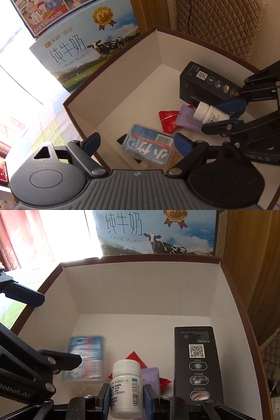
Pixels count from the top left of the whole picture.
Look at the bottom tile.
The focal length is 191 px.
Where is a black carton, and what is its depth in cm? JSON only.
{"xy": [198, 363], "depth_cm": 17.0}
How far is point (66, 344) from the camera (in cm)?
30.7
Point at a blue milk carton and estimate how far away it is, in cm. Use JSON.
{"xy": [157, 224], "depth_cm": 29.3}
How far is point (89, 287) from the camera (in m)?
0.299
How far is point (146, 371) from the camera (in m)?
0.230
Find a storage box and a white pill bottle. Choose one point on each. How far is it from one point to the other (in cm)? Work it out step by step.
Storage box: pixel (252, 330), depth ≈ 14.3 cm
White pill bottle: pixel (127, 388), depth ≈ 12.9 cm
Offset in the image plane ≈ 11.9 cm
Depth offset = 14.3 − 12.9 = 1.4 cm
Straight-line distance = √(offset in the image plane² + depth offset²) = √(11.9² + 1.4²) = 12.0 cm
